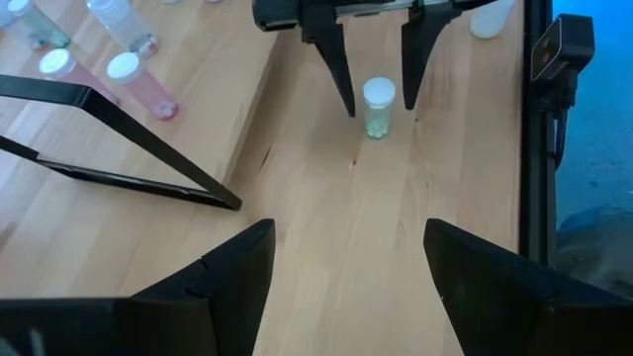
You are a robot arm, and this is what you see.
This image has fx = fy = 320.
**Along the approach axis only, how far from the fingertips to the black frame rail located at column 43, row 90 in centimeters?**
Around 5.6 centimeters

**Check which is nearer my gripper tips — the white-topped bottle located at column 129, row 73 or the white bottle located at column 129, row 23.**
The white-topped bottle

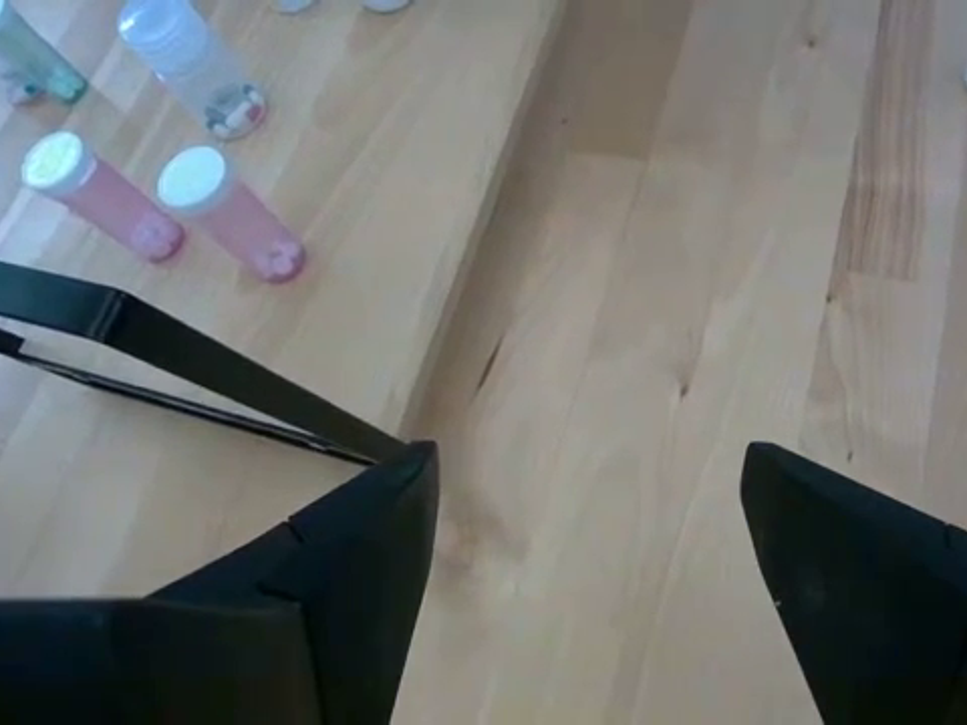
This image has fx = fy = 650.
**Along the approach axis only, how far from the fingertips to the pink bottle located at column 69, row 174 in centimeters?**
Around 16.1 centimeters

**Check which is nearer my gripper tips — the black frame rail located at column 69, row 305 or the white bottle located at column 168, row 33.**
The black frame rail

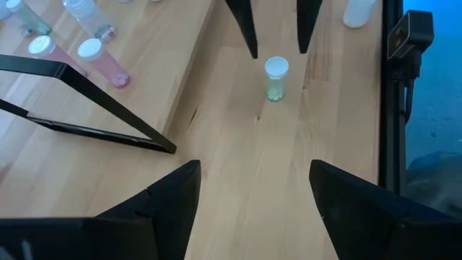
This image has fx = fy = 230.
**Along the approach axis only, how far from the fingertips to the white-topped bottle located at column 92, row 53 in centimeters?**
Around 16.4 centimeters

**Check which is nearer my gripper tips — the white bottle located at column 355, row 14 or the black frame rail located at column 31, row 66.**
The black frame rail

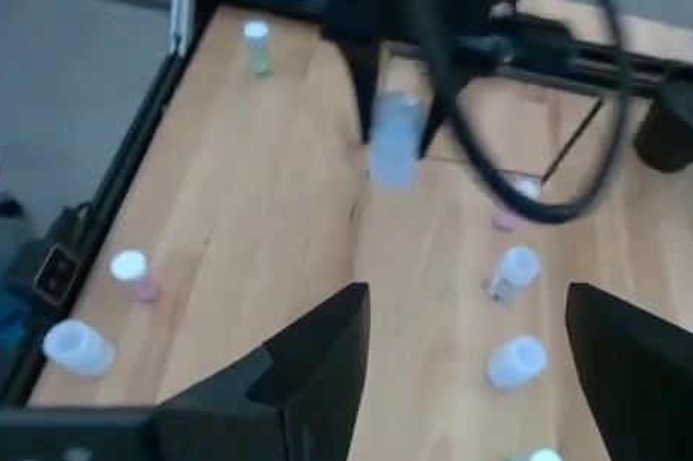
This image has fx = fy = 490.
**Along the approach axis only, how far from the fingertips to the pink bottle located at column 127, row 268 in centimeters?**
Around 27.4 centimeters

